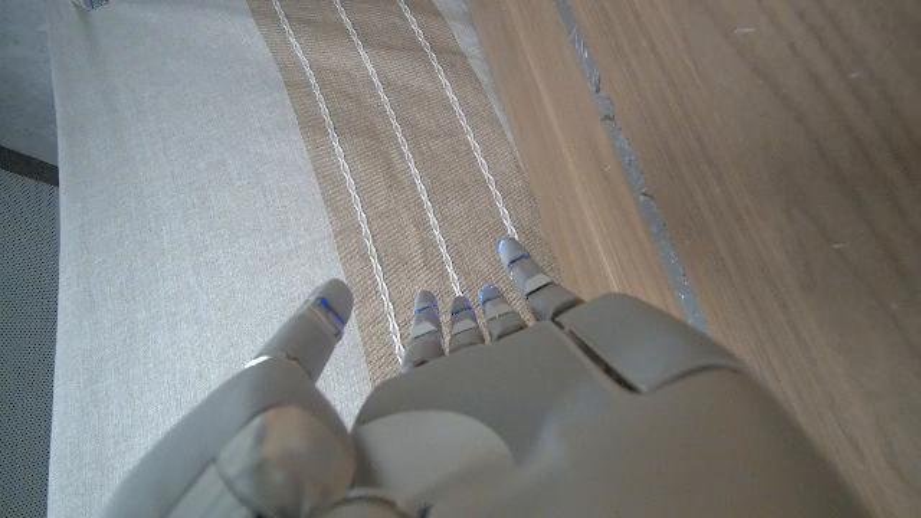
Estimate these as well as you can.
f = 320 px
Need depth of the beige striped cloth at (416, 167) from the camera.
~53.6 cm
